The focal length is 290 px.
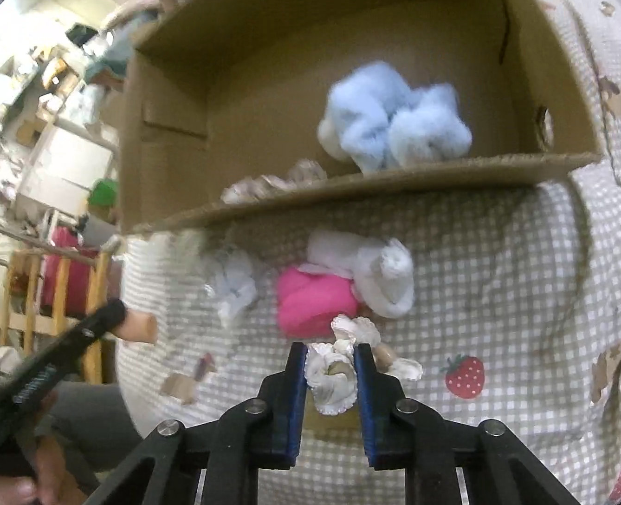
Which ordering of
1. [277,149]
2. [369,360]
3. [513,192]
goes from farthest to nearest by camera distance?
[277,149] → [513,192] → [369,360]

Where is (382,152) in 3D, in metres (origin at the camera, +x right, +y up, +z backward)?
(0.036, 0.051, -0.136)

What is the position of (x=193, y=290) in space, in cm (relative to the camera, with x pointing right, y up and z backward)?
(-10.2, -3.1, -23.1)

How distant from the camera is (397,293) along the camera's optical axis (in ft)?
0.401

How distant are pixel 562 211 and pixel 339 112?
133 mm

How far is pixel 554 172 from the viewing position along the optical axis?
8.5cm

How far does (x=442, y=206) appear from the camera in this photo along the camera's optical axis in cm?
14.9

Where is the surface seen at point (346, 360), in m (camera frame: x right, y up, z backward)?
(0.014, -0.044, -0.110)

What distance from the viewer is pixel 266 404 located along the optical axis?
7.5 centimetres

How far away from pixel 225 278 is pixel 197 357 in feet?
0.249

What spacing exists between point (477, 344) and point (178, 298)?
0.240 meters

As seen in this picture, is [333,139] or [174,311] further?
[174,311]

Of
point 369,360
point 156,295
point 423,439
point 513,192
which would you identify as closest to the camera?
point 423,439

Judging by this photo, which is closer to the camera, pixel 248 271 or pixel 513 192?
pixel 513 192

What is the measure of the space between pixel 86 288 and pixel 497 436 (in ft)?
5.979

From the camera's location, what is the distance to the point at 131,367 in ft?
0.841

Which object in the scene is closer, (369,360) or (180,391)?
(369,360)

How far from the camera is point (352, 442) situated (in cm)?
13.3

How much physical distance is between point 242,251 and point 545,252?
0.637 ft

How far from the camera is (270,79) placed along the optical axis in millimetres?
229

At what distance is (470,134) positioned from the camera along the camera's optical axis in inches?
4.60

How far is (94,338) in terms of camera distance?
0.479ft

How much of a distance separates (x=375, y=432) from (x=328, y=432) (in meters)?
0.099
